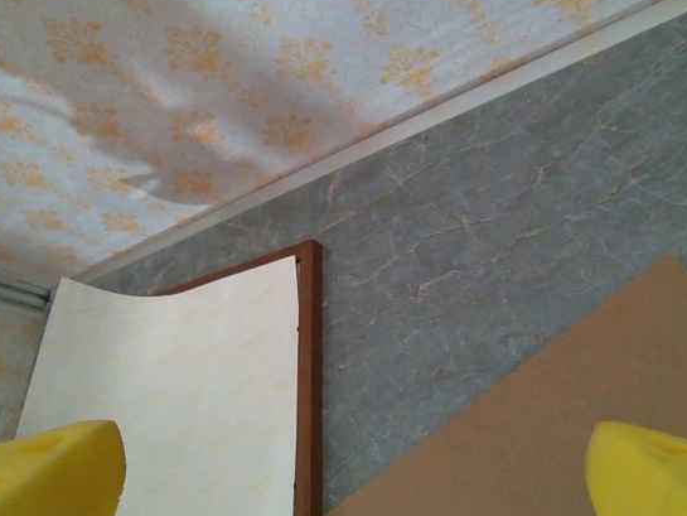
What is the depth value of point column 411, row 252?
41.4 cm
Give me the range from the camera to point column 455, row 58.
42.9 cm
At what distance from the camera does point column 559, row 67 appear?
39.9 cm
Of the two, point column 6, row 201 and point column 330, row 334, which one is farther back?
point column 6, row 201
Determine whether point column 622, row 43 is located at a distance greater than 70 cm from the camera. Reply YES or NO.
NO
